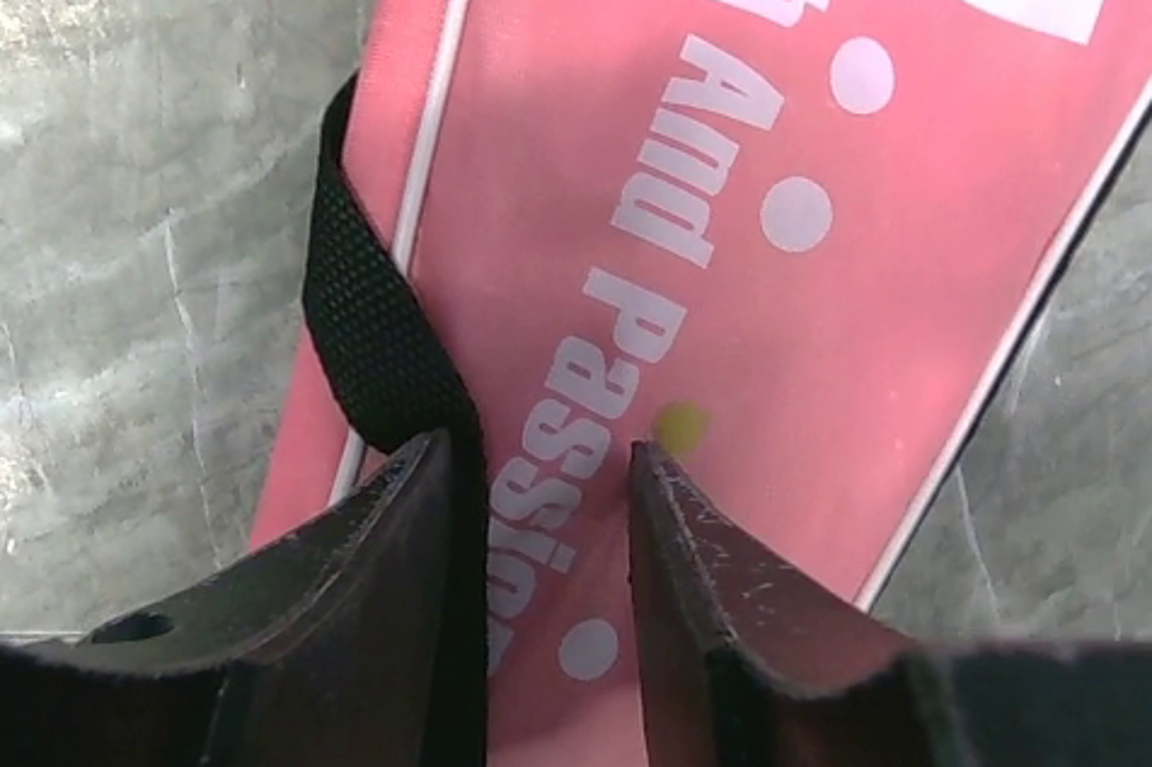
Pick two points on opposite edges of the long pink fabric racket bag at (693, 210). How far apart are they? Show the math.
Actual span ~ 11.9 cm
Edges: (374, 28), (994, 382)
Span in pixels = sqrt((994 - 374)**2 + (382 - 28)**2) = 714 px
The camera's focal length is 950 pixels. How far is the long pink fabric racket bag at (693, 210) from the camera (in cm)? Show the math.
Distance = focal length * actual span / span in pixels = 950 * 11.9 / 714 = 15.8 cm
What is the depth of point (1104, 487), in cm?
23.6
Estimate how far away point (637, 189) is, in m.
0.14
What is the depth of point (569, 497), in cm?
14.7
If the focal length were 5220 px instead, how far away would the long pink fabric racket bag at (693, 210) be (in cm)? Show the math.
Distance = focal length * actual span / span in pixels = 5220 * 11.9 / 714 = 87.0 cm
